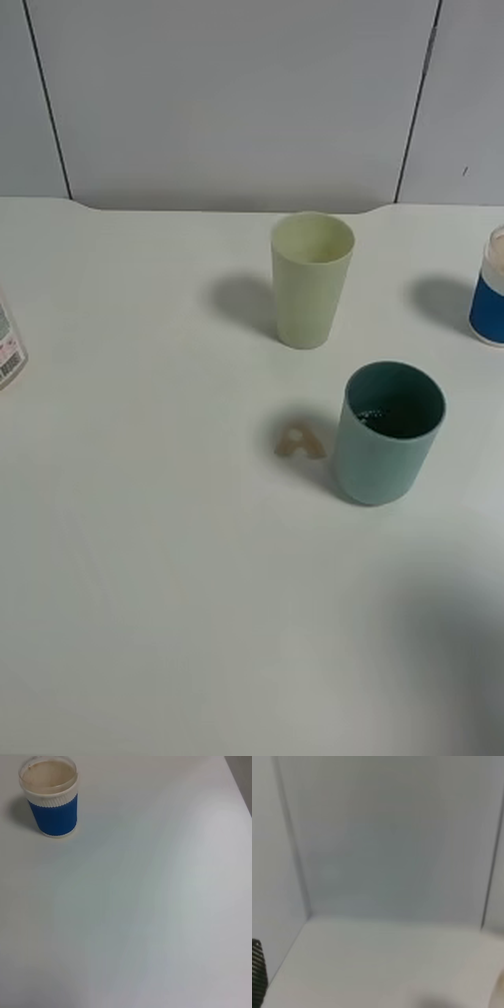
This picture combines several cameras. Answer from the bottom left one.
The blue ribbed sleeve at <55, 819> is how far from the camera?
Somewhere near 0.427 metres.
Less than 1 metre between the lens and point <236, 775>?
Yes.
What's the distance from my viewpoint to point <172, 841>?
Somewhere near 0.464 metres.
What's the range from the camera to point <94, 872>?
Roughly 0.422 metres from the viewpoint.
